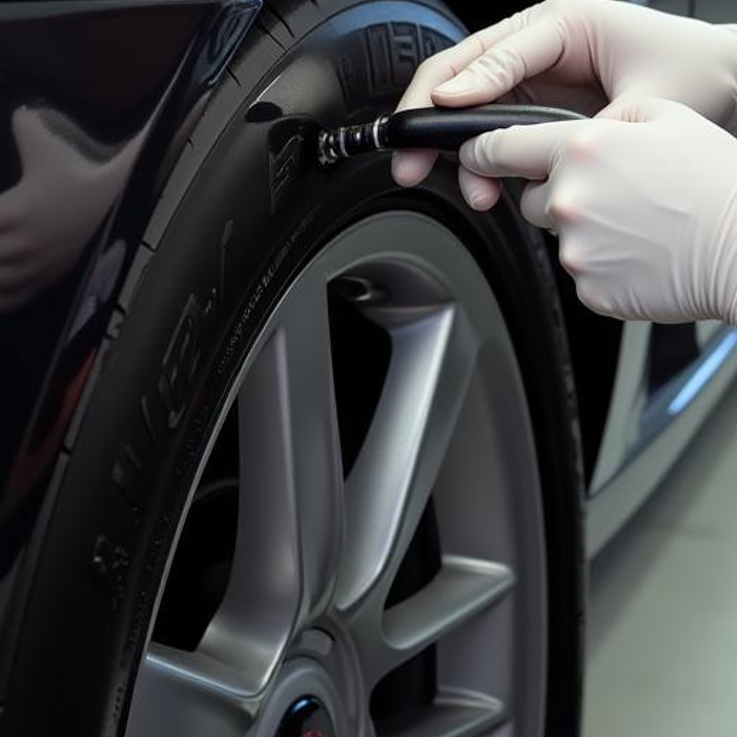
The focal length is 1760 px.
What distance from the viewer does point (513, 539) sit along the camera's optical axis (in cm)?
125

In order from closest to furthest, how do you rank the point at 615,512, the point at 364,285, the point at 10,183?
the point at 10,183 < the point at 364,285 < the point at 615,512

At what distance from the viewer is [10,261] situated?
0.75 m

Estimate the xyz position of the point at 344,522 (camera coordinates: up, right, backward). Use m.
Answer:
(-0.09, -0.01, -1.08)

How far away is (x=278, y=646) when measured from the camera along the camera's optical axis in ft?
3.35

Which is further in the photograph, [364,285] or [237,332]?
[364,285]

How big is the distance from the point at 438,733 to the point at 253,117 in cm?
53

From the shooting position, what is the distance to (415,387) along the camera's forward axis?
1.13 meters

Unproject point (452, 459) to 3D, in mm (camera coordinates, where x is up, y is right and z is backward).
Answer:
(-64, 59, -1239)

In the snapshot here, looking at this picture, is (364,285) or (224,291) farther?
(364,285)

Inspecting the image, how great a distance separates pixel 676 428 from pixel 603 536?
0.83ft

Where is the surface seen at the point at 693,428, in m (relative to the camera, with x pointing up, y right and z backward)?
(-0.07, 0.40, -2.15)

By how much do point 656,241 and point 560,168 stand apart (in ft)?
0.25

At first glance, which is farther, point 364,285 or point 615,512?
point 615,512

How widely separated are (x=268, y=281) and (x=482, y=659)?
0.47 metres

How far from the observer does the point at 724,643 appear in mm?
2086

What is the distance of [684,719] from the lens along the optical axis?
1928 millimetres

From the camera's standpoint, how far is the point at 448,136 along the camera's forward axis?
1.01 m

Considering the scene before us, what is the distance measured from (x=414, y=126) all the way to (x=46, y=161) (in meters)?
0.29

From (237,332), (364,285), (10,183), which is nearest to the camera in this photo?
(10,183)

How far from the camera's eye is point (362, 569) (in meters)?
1.11

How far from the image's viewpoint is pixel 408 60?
1.07 meters

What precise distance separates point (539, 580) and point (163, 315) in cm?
54
